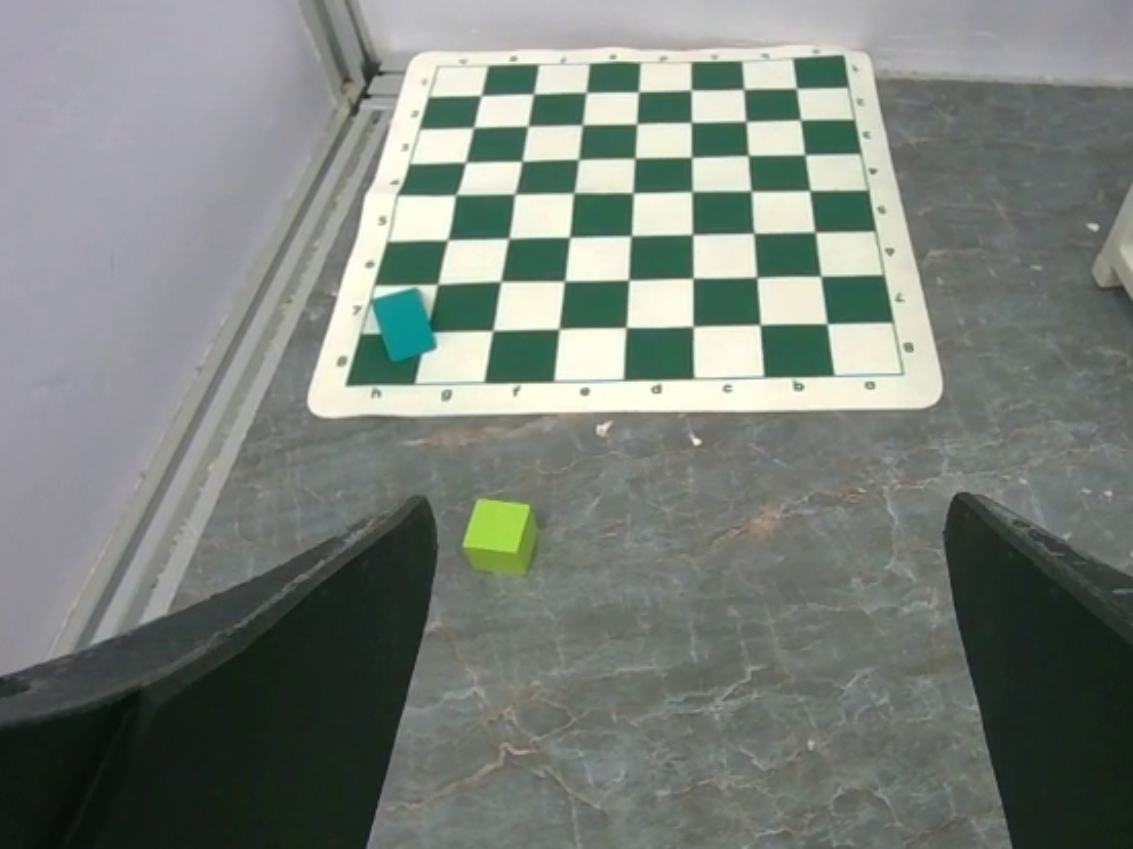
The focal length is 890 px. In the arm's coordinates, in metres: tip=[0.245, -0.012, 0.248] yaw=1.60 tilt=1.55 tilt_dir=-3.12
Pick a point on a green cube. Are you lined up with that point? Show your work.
Green cube: pixel (503, 519)
Spot straight below the gripper: (707, 845)
Offset right in the image ≈ -0.089 m
Offset up in the image ≈ 0.129 m
Image right, in the arm's axes = (cos(yaw), sin(yaw)) = (cos(1.60), sin(1.60)) = (-0.029, 1.000)
Image up, in the arm's axes = (-sin(yaw), cos(yaw)) = (-1.000, -0.029)
Move = offset right × image right + offset up × image up = -0.089 × (-0.029, 1.000) + 0.129 × (-1.000, -0.029) = (-0.126, -0.093) m
New position = tip + move = (0.245, -0.012) + (-0.126, -0.093) = (0.119, -0.105) m
Distance to move = √((-0.126)² + (-0.093)²) = 0.157 m
Lined up (within 0.02 m)? 0.157 ≥ 0.02, so no
